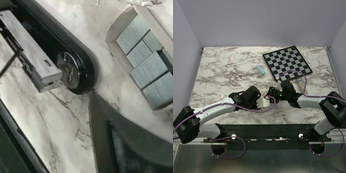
the stapler located at [70, 66] camera distance	0.203 meters
distance the stapler located at [70, 66] to the silver magazine channel located at [27, 52]	0.035 meters
the silver magazine channel located at [27, 52] camera depth	0.208 meters
the surface at [105, 93] z distance from camera	0.205 meters
the surface at [99, 29] depth estimate	0.198 meters
nearest pick (the surface at [30, 118], the surface at [10, 157])	the surface at [30, 118]
